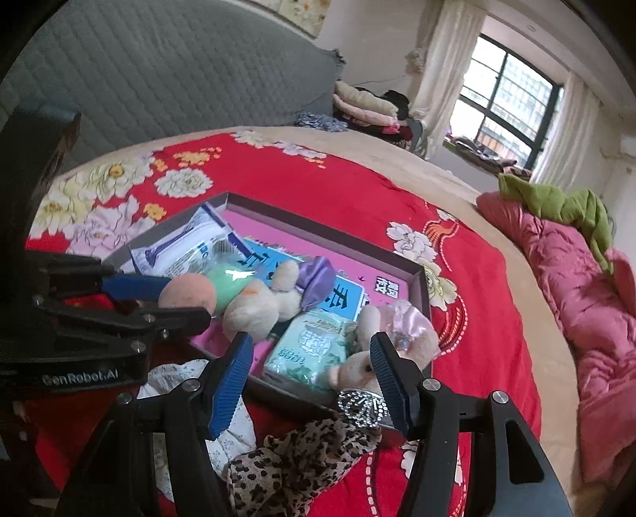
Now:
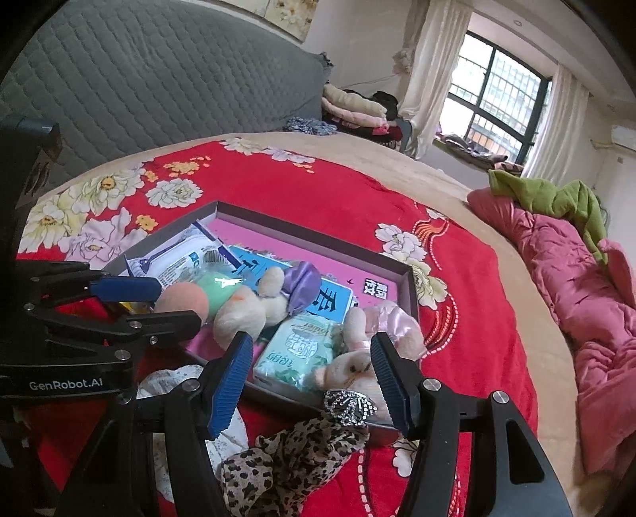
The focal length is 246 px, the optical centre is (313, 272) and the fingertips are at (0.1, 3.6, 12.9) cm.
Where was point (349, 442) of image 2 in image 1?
[361, 444]
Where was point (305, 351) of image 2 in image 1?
[318, 349]
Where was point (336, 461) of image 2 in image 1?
[347, 462]
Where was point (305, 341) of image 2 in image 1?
[318, 338]
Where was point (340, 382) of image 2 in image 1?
[355, 382]
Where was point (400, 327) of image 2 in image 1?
[415, 327]
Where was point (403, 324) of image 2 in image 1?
[418, 324]
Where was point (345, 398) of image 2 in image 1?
[360, 398]
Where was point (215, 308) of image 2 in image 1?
[225, 301]
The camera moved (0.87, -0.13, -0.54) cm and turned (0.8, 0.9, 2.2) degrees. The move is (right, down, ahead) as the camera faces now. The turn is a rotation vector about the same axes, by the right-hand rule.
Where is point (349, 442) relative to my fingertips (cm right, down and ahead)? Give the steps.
In image 1: (361, 444)
Lens distortion: too large to triangulate
Depth by eye ≈ 12.8 cm
Right of the camera ≈ 2.3 cm
Down from the camera ≈ 10.8 cm
From the fingertips = (right, down, depth) - fingertips = (2.3, 10.8, 12.8) - (0.1, 3.6, 12.9) = (2.2, 7.2, -0.1) cm
Between the fingers? no
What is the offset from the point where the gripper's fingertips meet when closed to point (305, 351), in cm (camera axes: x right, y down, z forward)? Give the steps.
In image 1: (318, 349)
Lens distortion: small
Corrected for the turn = (318, 349) rotated by (-0.8, -0.9, -2.2) degrees = (317, 353)
Parallax in x = 317 - 305 = 12 px
Pixels from centre = 317 - 313 = 4 px
Depth = (focal length × move right - pixels from centre × move ahead) / parallax = (246 × 0.87 - 4 × (-0.54)) / 12 = (214.02 - (-2.16)) / 12 = 216.18 / 12 = 18.0 cm
Right of the camera ≈ -0.6 cm
Down from the camera ≈ 6.0 cm
From the fingertips = (right, down, depth) - fingertips = (-0.6, 6.0, 18.0) - (0.1, 3.6, 12.9) = (-0.7, 2.4, 5.1) cm
Between the fingers? no
